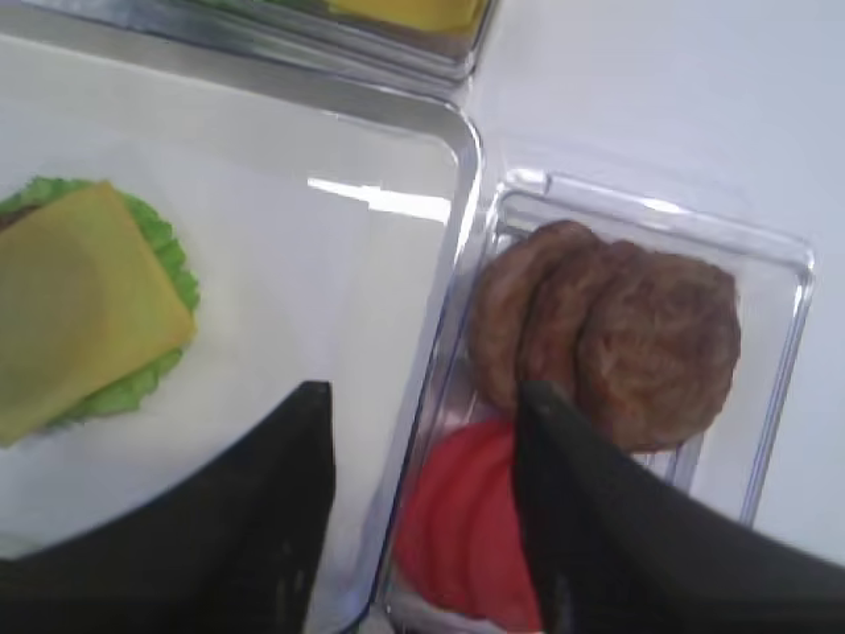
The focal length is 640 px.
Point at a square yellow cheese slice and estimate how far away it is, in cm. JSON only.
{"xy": [73, 304], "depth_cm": 27.2}
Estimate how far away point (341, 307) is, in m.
0.31
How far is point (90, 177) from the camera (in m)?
0.32
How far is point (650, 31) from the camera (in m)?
0.32
